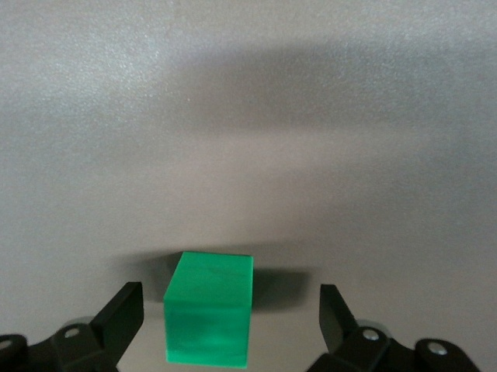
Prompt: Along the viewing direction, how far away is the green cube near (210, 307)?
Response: about 0.116 meters

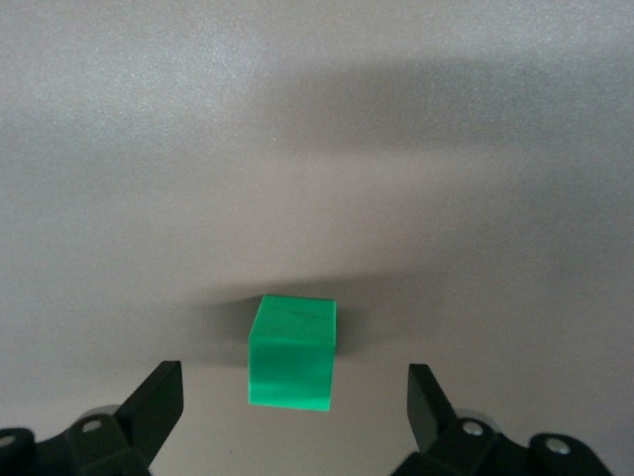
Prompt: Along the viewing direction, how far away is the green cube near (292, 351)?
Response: about 0.146 meters

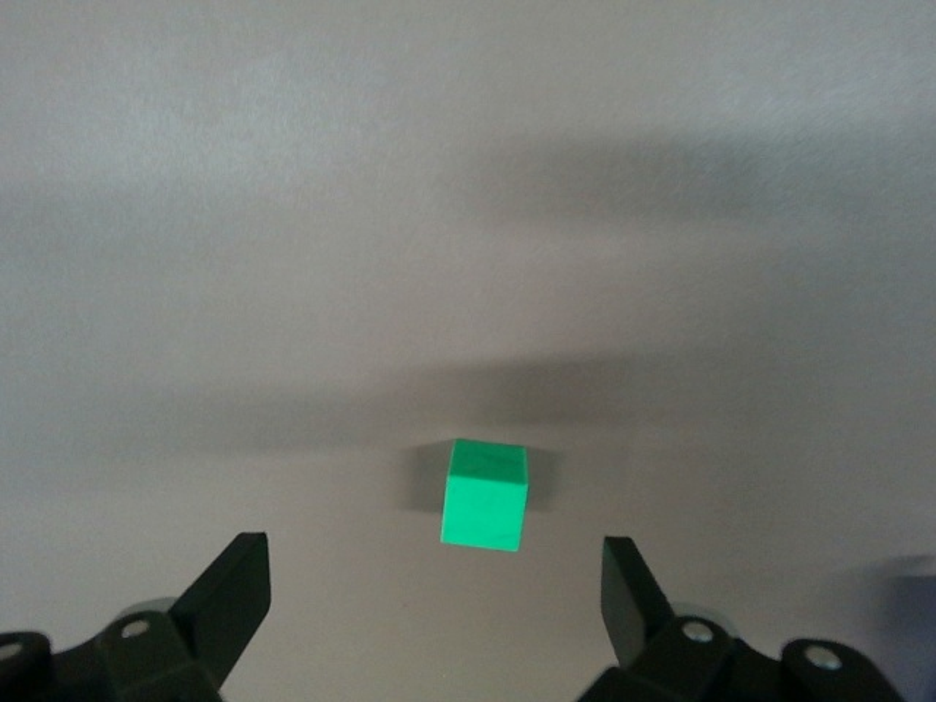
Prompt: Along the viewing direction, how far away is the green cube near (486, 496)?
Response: about 0.231 meters

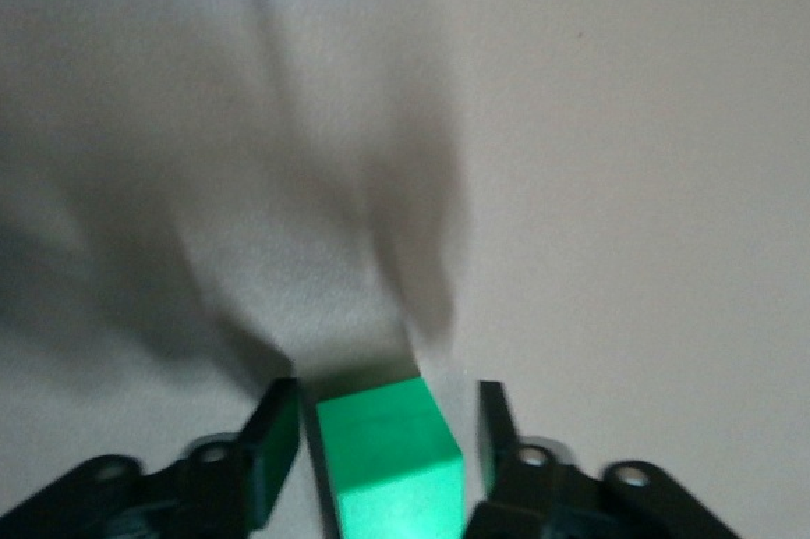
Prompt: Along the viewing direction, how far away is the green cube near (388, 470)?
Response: about 0.135 meters

